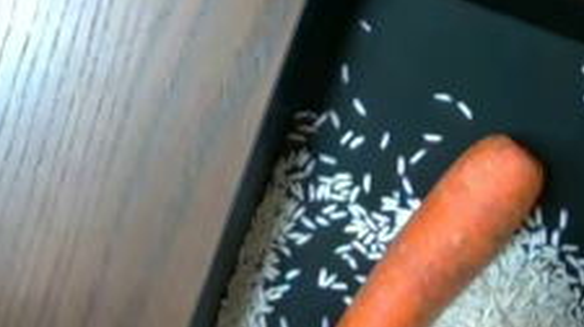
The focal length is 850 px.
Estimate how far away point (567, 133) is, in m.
0.299
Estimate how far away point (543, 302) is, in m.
0.298
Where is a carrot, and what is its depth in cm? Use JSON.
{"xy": [465, 221], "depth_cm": 27.7}
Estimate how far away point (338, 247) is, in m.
0.305
